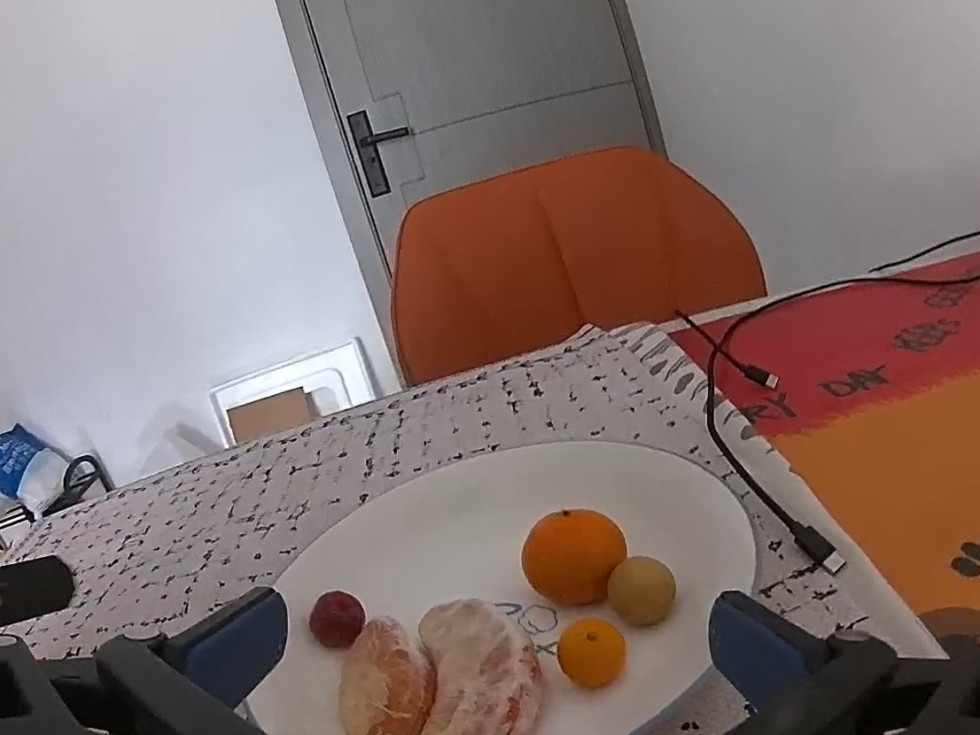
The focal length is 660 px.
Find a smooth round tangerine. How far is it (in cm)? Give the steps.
Location: (571, 553)
Endpoints: (549, 599), (596, 511)
Apparent size = √((596 - 549)² + (599 - 511)²) = 100 px
True size ≈ 4.0 cm
Depth = focal length × true size / apparent size = 660 × 4.0 / 100 = 26.4 cm
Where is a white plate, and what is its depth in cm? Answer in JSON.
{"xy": [443, 537], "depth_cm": 32.1}
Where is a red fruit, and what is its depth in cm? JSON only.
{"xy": [335, 621], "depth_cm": 27.0}
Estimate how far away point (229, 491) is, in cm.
49.7
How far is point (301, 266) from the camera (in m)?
1.692
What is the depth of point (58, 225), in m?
1.552
